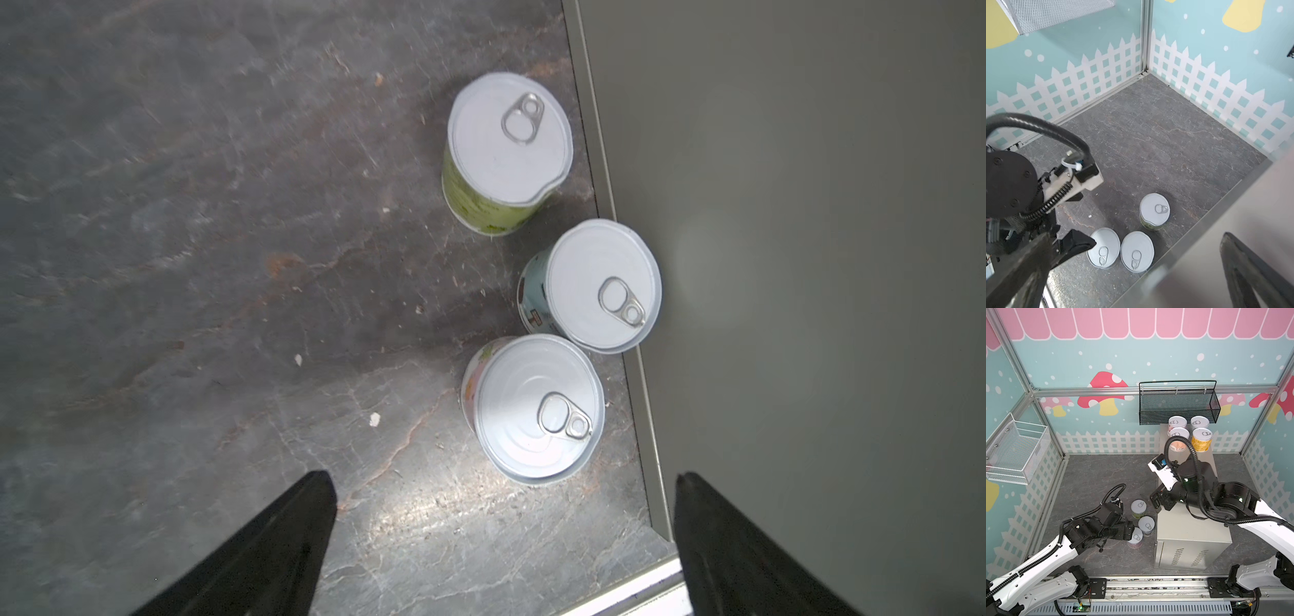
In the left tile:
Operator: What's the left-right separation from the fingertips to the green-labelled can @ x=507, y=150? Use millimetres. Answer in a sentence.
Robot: Measured sideways from the fingers, the position of the green-labelled can @ x=507, y=150 is 7 mm to the right.
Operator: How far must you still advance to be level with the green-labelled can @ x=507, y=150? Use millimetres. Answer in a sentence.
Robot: Along the gripper's pointing direction, the green-labelled can @ x=507, y=150 lies ahead of the fingertips by 154 mm.
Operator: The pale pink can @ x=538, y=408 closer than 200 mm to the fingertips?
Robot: Yes.
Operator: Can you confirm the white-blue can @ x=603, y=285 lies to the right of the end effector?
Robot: Yes.
